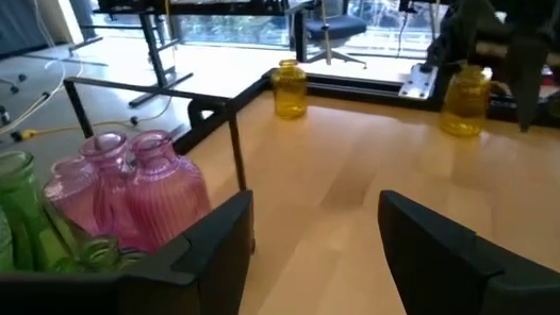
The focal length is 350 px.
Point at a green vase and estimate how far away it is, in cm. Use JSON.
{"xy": [4, 173], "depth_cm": 22.6}
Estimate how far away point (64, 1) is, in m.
3.906
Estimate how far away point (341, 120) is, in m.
0.607
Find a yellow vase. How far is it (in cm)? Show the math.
Location: (287, 77)
Edges: (288, 60), (291, 118)
Size in the image = sqrt((291 - 288)^2 + (118 - 60)^2) = 58 px
True size ≈ 10.3 cm
Depth = focal length * true size / size in the image = 350 * 10.3 / 58 = 62.2 cm
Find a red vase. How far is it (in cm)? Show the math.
Location: (169, 204)
Edges: (130, 200), (198, 170)
Size in the image = sqrt((198 - 130)^2 + (200 - 170)^2) = 74 px
True size ≈ 5.5 cm
Depth = focal length * true size / size in the image = 350 * 5.5 / 74 = 26.0 cm
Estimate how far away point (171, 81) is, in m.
3.112
